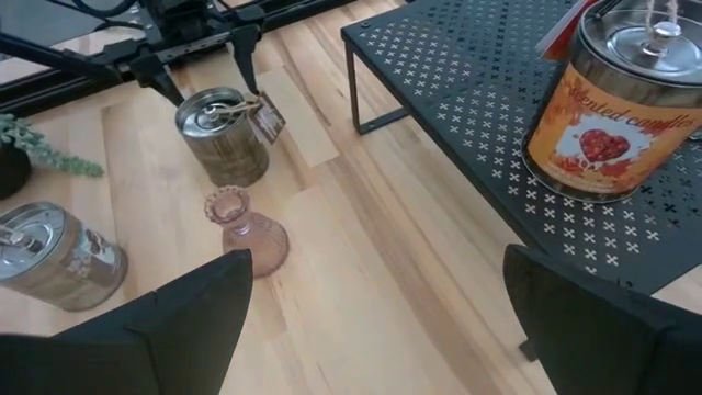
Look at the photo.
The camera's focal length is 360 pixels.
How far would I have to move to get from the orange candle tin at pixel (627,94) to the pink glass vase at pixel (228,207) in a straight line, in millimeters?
Approximately 280 mm.
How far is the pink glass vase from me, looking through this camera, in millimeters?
Somewhere near 307 mm.
